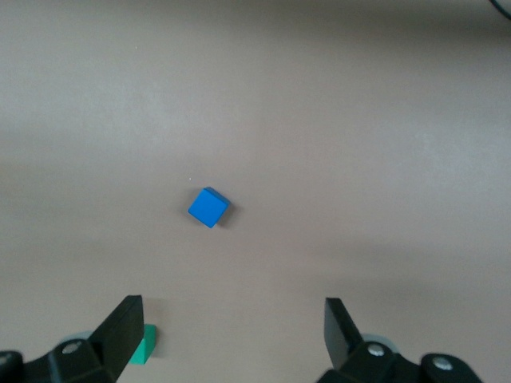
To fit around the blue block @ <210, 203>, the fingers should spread 5.2 cm.
